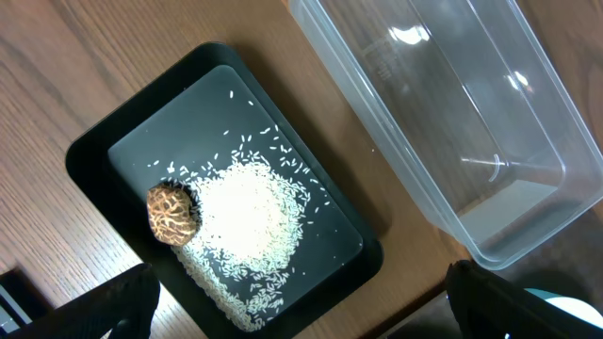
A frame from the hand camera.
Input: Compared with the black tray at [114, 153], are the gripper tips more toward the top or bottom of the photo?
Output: The gripper tips are nearer the bottom of the photo than the black tray at [114, 153].
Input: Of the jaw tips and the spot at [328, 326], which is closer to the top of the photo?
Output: The jaw tips are nearer the top of the photo than the spot at [328, 326].
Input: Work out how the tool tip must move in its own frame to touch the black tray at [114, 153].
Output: It's 195 mm to the left, 50 mm down and 216 mm forward.
